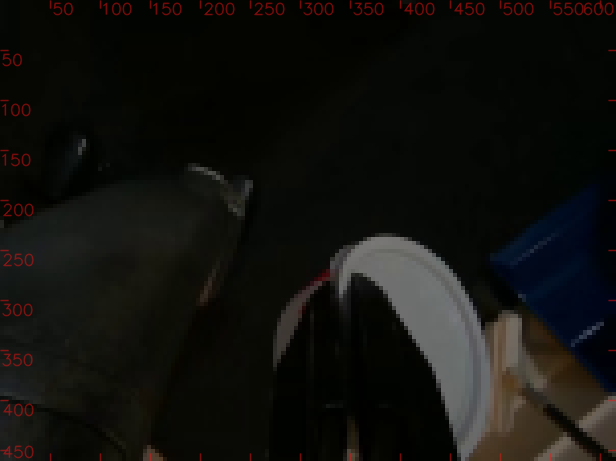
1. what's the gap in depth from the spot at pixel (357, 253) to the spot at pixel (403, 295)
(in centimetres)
About 2.2 cm.
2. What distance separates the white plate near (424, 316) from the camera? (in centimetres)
About 13.7 cm.
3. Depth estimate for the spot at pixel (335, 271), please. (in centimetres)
About 10.4 cm.
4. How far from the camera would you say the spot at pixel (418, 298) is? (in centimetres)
About 13.8 cm.
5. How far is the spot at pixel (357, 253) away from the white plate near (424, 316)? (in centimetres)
About 4.2 cm.
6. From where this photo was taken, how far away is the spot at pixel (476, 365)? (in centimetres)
About 13.6 cm.
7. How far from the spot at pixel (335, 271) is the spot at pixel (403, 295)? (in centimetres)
About 4.2 cm.
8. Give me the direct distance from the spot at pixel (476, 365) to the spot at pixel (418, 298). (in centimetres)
About 3.1 cm.
